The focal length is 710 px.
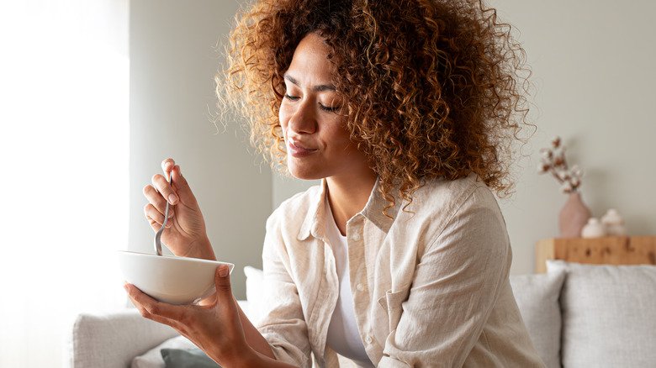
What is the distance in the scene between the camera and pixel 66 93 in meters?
2.57

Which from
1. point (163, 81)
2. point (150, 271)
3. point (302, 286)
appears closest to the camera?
point (150, 271)

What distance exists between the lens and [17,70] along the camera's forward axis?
240 centimetres

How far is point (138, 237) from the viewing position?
297 centimetres

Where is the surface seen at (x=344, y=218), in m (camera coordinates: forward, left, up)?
(1.58, -0.04, -0.08)

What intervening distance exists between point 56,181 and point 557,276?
1.85 metres

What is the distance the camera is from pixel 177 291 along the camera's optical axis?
1.08 m

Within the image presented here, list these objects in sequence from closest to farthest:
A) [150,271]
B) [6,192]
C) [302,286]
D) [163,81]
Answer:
[150,271] < [302,286] < [6,192] < [163,81]

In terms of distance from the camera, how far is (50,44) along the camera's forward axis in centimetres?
251

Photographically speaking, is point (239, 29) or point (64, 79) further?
point (64, 79)

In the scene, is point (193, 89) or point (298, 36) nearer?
point (298, 36)

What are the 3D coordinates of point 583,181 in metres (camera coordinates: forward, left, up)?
(3.43, -1.23, 0.01)

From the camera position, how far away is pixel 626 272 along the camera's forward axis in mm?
2600

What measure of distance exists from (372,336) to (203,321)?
43 centimetres

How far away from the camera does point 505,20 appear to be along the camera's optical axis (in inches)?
142

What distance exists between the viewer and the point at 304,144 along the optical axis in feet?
4.50

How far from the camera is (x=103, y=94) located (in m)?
2.73

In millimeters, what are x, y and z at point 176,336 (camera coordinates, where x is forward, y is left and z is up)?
(2521, 538, -541)

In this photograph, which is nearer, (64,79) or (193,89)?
(64,79)

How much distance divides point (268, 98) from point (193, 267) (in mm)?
745

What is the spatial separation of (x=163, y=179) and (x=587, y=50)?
273 centimetres

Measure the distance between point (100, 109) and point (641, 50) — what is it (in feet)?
8.04

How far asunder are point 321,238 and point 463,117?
407mm
